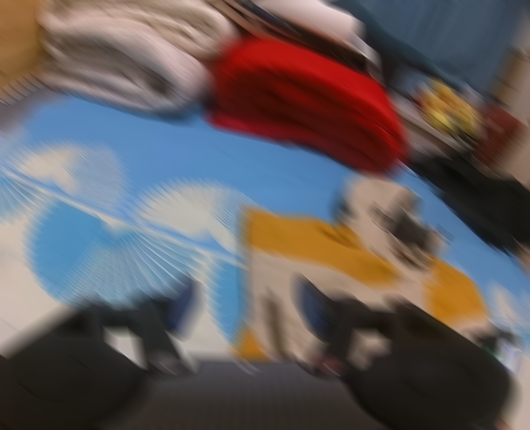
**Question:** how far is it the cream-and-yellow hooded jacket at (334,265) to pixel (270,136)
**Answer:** Straight line: 16.6 inches.

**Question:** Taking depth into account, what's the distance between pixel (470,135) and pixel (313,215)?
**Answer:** approx 53.2 inches

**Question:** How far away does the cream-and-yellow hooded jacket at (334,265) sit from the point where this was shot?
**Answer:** Around 15.8 inches.

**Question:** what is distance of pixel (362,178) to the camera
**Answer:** Depth: 23.5 inches.

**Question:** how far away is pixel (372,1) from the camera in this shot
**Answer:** I'd estimate 49.2 inches.

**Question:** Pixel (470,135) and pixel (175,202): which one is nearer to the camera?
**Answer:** Pixel (175,202), by the look of it.

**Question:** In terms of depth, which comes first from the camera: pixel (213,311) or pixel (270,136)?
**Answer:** Should be pixel (213,311).

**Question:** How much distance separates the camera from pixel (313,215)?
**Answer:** Looks like 21.2 inches.

